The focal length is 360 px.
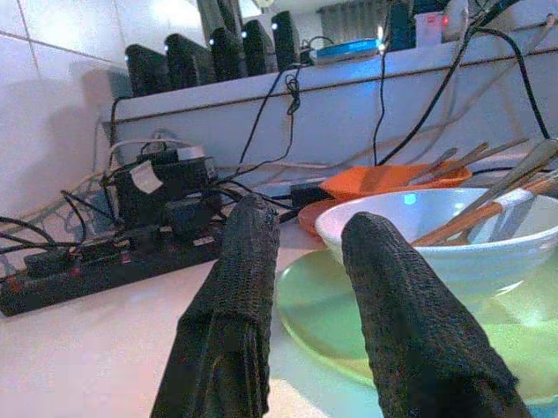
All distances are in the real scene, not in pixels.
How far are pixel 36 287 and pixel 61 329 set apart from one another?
83mm

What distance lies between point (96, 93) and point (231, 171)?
0.992ft

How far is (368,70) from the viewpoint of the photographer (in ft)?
1.962

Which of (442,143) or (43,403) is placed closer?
(43,403)

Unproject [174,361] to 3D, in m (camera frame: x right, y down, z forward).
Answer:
(-0.018, 0.026, 0.060)

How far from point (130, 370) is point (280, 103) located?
1.682ft

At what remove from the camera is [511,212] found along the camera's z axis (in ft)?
0.832

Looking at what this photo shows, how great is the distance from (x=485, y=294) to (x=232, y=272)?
181 mm

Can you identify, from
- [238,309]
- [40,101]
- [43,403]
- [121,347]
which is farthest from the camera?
[40,101]

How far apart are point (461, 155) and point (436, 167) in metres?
0.150

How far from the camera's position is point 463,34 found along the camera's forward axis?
56.7 centimetres

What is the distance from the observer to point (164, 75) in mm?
744

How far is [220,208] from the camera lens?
48.8cm

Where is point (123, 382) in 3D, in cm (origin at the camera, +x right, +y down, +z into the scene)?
(-10.0, 11.2, 22.9)

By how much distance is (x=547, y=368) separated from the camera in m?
0.180

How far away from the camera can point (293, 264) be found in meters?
0.321

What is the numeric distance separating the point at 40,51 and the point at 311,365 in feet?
2.113

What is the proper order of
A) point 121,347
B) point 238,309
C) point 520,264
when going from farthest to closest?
point 121,347, point 520,264, point 238,309

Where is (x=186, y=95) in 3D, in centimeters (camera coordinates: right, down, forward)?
(-17.2, -21.0, 66.3)

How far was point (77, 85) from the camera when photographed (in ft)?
2.107

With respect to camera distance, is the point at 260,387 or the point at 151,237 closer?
the point at 260,387

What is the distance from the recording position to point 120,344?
0.274 m

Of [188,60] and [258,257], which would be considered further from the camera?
[188,60]
